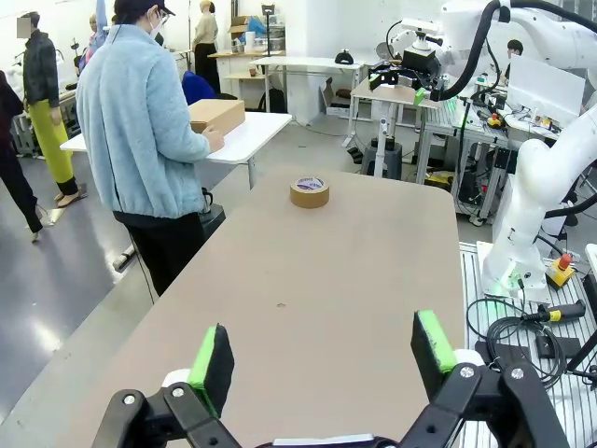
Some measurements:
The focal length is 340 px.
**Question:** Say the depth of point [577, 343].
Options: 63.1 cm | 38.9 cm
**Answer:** 63.1 cm

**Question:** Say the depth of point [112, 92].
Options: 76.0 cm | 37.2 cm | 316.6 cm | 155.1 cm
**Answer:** 76.0 cm

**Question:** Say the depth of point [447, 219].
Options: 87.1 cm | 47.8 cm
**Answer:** 87.1 cm

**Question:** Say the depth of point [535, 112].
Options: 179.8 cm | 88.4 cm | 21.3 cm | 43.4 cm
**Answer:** 179.8 cm

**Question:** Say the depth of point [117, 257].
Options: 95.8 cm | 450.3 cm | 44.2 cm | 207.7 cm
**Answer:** 207.7 cm

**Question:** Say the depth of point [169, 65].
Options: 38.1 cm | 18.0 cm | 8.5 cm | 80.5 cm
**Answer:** 80.5 cm

